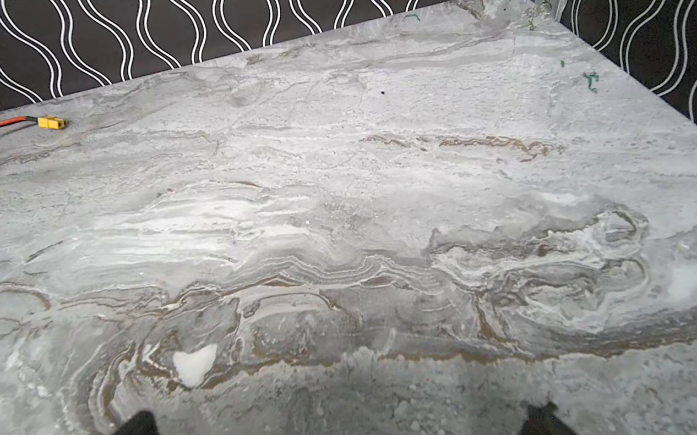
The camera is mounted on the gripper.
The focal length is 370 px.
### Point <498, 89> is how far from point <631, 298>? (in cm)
16.9

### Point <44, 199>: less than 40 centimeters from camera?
yes

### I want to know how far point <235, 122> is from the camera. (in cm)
30.0

